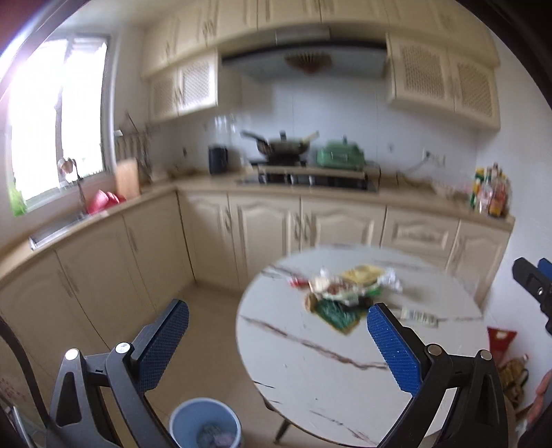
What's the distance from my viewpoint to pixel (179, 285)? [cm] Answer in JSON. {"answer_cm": 155.6}
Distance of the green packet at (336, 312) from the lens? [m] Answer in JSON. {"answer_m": 0.367}
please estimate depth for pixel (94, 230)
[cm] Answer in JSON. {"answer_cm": 82.6}
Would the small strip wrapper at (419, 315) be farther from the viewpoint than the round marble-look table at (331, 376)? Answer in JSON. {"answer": true}
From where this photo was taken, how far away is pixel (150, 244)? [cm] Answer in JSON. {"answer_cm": 123.6}
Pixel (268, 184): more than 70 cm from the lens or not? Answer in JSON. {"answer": true}
